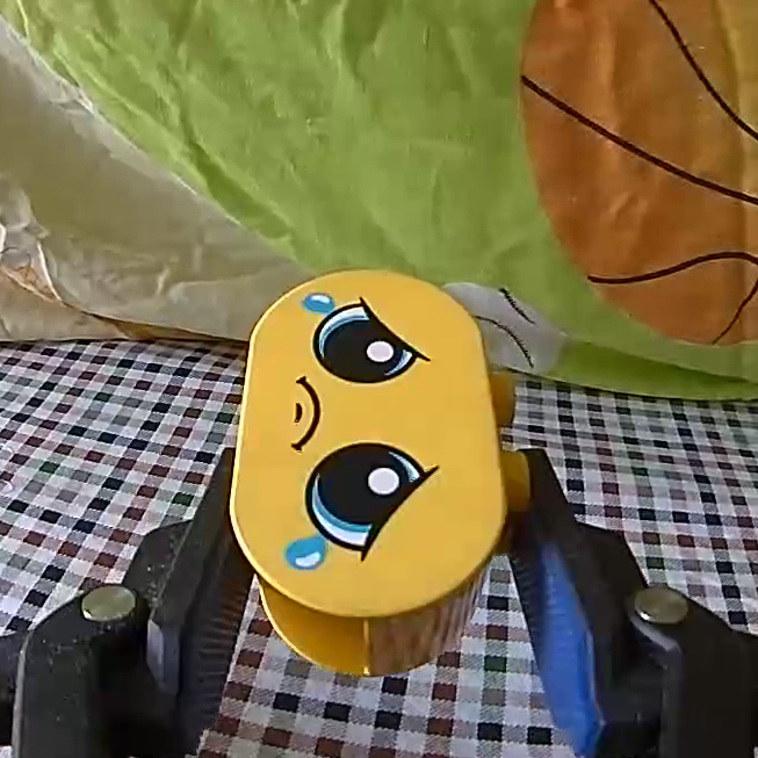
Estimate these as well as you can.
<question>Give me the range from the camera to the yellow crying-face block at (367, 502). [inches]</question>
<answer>3.7</answer>
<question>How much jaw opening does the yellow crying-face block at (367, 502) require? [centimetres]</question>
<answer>3.8</answer>
